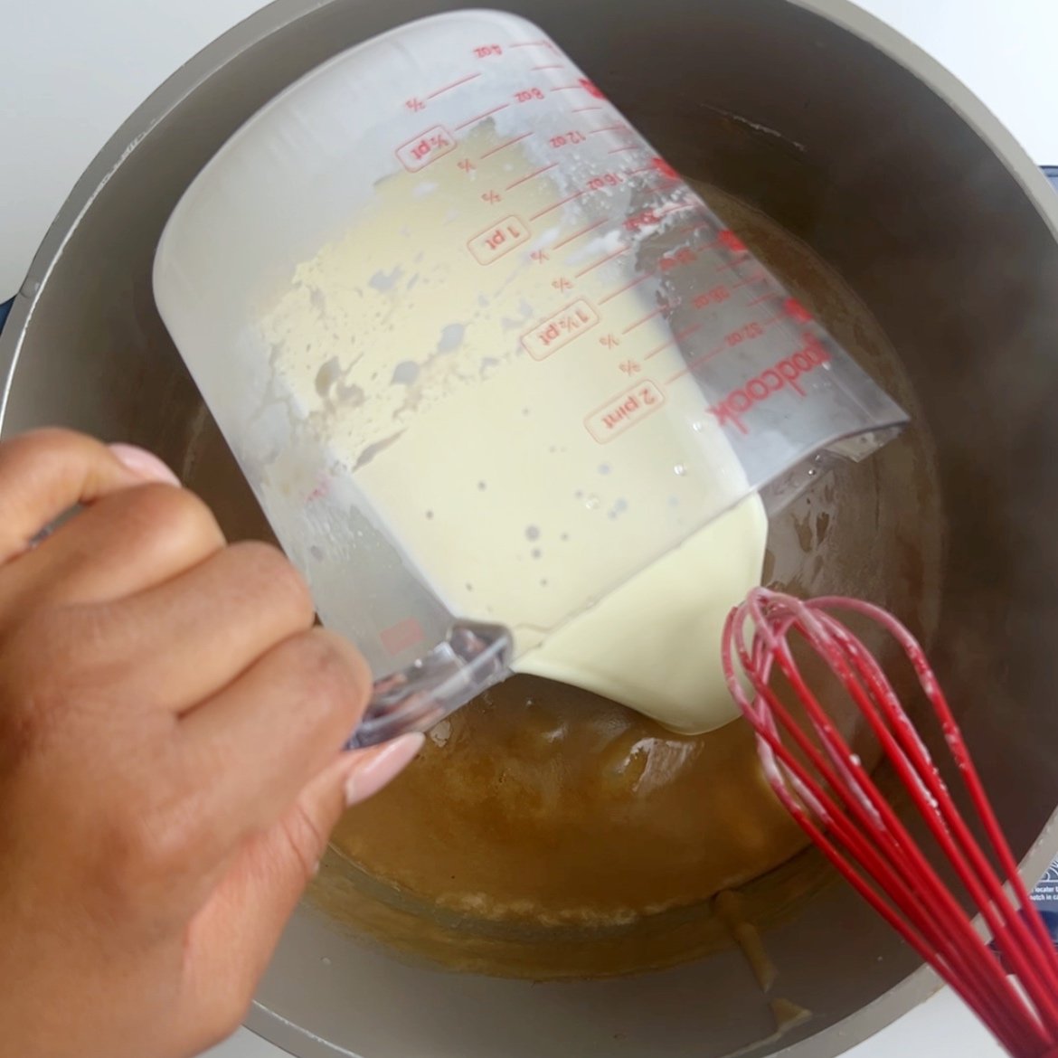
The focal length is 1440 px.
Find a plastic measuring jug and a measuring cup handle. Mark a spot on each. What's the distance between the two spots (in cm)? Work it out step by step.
Plastic measuring jug: pixel (483, 349), depth ≈ 30.5 cm
Measuring cup handle: pixel (435, 683), depth ≈ 29.2 cm
Gap in the image plane ≈ 7.0 cm
Depth gap = 30.5 − 29.2 = 1.3 cm
Straight-line distance = √(gap in the image plane² + depth gap²) = √(7.0² + 1.3²) = 7.1 cm
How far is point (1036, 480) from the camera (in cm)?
36.7
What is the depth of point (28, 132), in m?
0.401
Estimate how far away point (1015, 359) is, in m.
0.368
